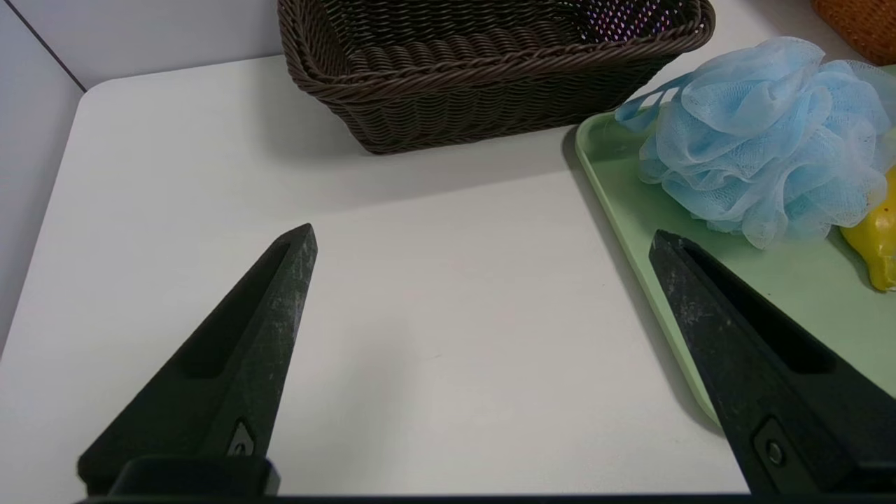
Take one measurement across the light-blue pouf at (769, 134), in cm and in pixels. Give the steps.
True size ≈ 12.7 cm
Opposite edges: (736, 50), (810, 238)
Size in the image = √((810 - 736)² + (238 - 50)²) = 202 px
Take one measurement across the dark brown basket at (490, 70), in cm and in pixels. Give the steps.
True size ≈ 26.1 cm
Opposite edges: (291, 77), (652, 77)
Size in the image = 652 - 291 = 361 px
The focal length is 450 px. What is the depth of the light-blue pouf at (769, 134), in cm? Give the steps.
Depth = focal length × true size / size in the image = 450 × 12.7 / 202 = 28.3 cm
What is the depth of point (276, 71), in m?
0.441
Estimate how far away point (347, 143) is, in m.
0.389
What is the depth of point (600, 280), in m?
0.316
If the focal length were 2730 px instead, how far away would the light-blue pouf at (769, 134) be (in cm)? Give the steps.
Depth = focal length × true size / size in the image = 2730 × 12.7 / 202 = 171.6 cm
